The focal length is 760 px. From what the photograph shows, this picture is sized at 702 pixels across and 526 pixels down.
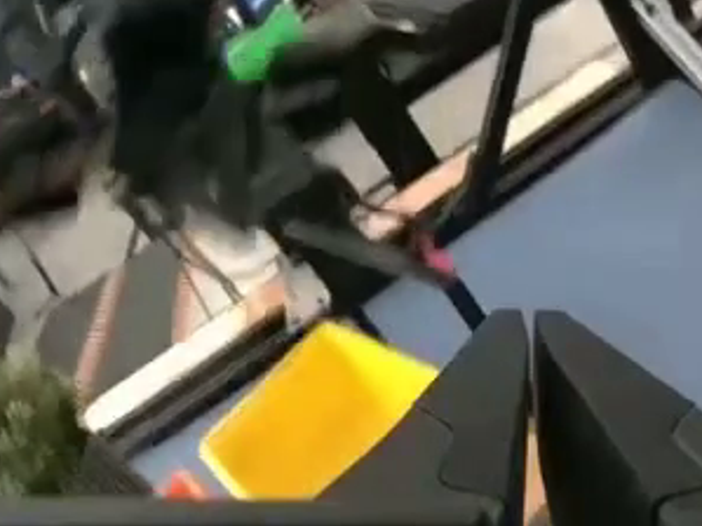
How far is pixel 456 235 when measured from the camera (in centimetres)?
73.2

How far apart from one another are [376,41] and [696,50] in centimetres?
52.6

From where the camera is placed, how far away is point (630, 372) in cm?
8.0

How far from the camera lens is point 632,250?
559 millimetres

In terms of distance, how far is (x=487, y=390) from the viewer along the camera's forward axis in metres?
0.08

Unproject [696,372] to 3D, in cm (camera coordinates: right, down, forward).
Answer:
(21.0, 6.7, 44.3)

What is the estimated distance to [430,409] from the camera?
7.3 cm

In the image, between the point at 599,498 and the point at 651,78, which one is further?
the point at 651,78

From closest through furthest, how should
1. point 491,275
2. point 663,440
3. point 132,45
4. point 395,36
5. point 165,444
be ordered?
point 663,440 < point 132,45 < point 491,275 < point 165,444 < point 395,36

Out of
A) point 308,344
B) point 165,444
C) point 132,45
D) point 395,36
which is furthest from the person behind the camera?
point 395,36

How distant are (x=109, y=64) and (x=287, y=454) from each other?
0.870 ft

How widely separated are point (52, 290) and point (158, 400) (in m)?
3.73

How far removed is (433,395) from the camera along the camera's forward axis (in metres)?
0.08

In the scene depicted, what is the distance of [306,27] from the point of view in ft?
3.97

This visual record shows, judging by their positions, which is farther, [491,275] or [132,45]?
[491,275]

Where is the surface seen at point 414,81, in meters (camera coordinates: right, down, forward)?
(0.091, -0.258, 1.064)

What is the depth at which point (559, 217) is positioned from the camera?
2.133 feet

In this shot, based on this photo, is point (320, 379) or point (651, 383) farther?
point (320, 379)

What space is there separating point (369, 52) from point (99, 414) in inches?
22.73

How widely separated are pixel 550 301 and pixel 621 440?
1.728ft

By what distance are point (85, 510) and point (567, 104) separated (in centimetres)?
78.3

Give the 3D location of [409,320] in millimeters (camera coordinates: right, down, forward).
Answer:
(53, 50, 671)

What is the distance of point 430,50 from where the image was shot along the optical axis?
104.3cm
